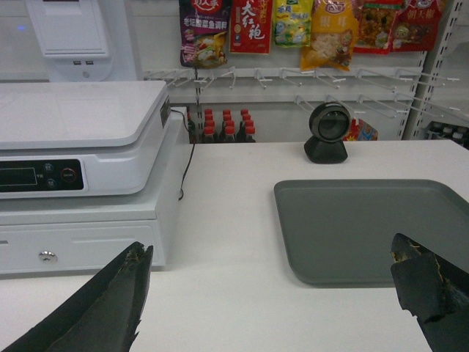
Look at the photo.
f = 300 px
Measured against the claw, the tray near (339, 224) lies right.
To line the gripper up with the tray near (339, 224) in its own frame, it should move 155 millimetres to the right and 245 millimetres down.
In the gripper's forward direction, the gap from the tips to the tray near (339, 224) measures 314 millimetres.
